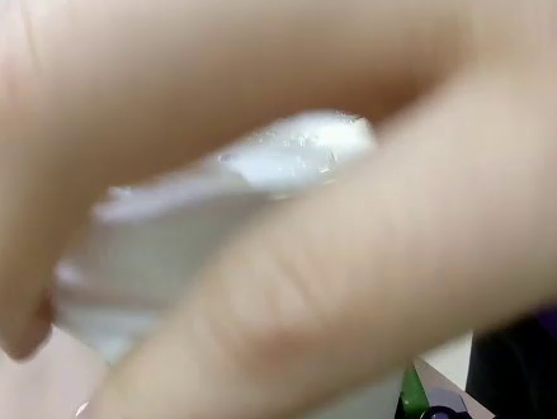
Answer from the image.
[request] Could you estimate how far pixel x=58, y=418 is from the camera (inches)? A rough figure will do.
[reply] It's about 12 inches away.
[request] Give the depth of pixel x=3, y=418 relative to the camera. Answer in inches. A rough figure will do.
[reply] Pixel x=3, y=418 sits about 12 inches away.
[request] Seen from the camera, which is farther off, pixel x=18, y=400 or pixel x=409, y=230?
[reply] My answer is pixel x=18, y=400.
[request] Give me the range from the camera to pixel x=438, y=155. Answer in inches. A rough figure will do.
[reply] 2 inches or so.
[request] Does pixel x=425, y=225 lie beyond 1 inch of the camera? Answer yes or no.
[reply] Yes
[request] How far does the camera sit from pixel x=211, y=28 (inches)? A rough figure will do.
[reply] It's about 2 inches away.
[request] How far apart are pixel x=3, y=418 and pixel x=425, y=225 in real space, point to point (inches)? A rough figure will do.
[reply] Roughly 16 inches.
